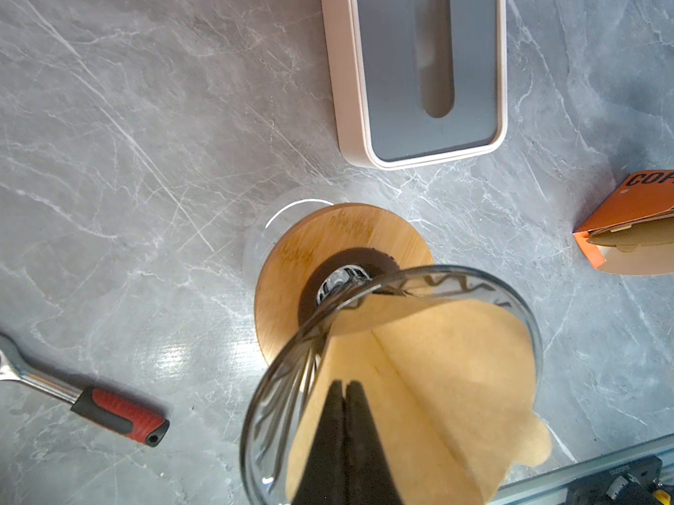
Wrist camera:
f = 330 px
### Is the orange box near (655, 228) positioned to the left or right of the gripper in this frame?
From what I can see, right.

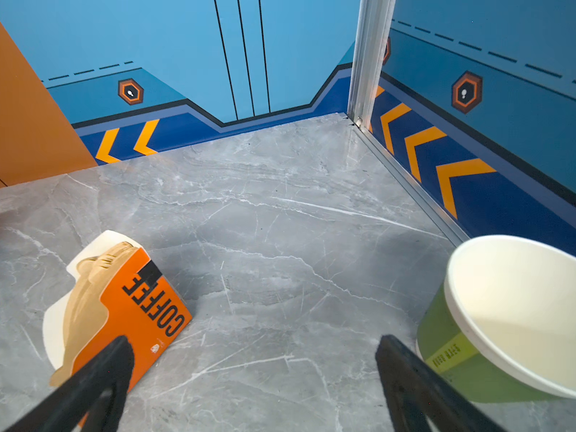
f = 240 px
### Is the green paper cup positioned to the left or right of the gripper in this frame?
From what I can see, right.

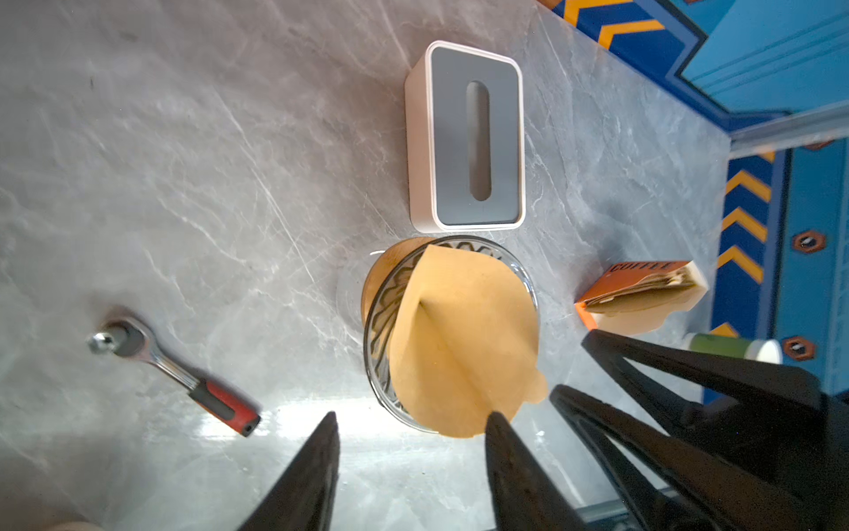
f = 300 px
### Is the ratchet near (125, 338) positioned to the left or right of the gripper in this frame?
From what I can see, left.

